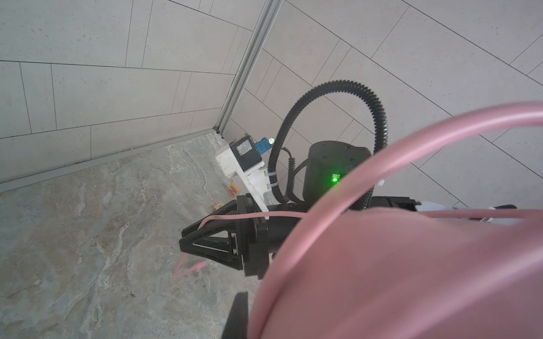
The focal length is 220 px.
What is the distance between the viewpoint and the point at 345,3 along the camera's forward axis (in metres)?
0.600

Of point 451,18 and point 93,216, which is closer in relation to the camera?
point 93,216

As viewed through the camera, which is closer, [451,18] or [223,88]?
[451,18]

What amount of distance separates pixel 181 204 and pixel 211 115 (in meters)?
0.391

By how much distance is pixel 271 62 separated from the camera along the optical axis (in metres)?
0.723

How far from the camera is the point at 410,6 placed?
1.809ft

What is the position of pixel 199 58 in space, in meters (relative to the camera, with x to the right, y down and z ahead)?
(-0.198, -0.275, 0.575)

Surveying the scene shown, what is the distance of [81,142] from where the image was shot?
1.427ft

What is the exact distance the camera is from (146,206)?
450mm

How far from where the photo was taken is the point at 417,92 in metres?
0.590

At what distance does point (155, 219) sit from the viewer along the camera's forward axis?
1.448 ft

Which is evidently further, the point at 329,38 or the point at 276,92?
the point at 276,92

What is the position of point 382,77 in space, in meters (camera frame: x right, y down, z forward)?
(0.284, -0.222, 0.612)

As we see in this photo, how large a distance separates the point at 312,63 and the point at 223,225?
1.911 feet

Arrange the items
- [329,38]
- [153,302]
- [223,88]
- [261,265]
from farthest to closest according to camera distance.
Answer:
[223,88] → [329,38] → [153,302] → [261,265]

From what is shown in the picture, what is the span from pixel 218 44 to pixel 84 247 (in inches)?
21.50

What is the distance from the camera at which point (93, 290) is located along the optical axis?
0.306 metres

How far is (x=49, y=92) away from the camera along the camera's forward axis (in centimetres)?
33.8

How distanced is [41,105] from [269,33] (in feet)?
1.974

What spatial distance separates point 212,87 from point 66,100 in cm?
39.9

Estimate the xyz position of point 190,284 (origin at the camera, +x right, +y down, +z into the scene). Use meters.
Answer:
(-0.155, 0.204, 0.392)

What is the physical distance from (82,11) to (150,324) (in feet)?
1.543

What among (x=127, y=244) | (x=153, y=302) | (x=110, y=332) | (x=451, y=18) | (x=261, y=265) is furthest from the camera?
(x=451, y=18)
